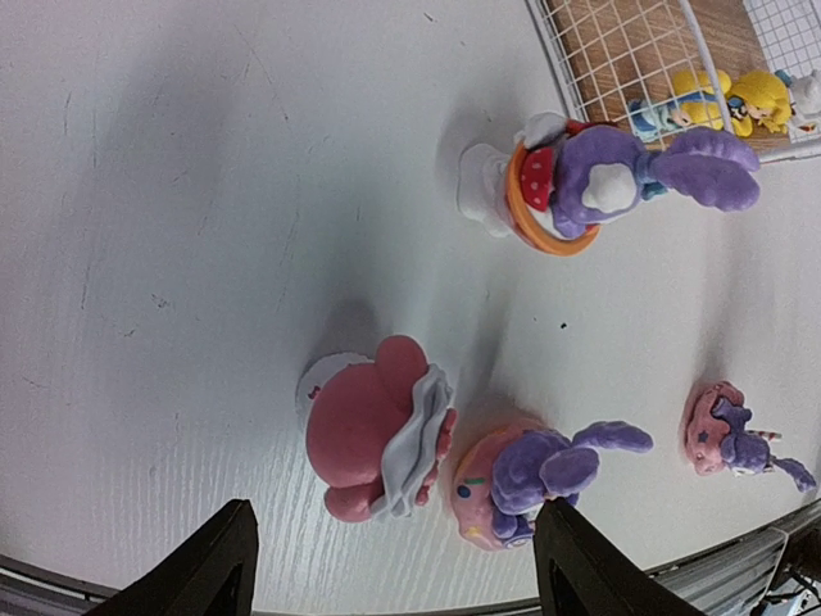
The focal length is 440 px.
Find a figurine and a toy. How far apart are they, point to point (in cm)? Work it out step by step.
Figurine: pixel (574, 176), depth ≈ 11.8 cm
Toy: pixel (380, 413), depth ≈ 11.4 cm
Difference across the image ≈ 8.7 cm
Depth difference = 11.8 - 11.4 = 0.4 cm
Straight-line distance = sqrt(difference across the image^2 + depth difference^2) = sqrt(8.7^2 + 0.4^2) = 8.7 cm
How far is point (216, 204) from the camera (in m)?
0.146
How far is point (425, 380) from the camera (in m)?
0.117
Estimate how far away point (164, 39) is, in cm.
13.5
